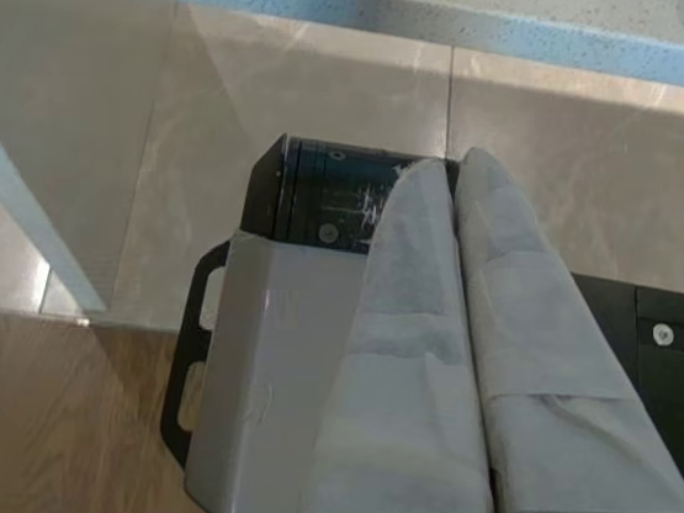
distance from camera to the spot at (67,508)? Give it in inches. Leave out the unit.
45.6
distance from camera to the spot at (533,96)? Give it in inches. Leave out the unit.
56.9
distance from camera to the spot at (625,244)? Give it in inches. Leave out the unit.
54.1
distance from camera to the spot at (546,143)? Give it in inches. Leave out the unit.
55.9
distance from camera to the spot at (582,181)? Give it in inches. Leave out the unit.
55.2
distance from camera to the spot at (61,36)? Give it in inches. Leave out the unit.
31.3
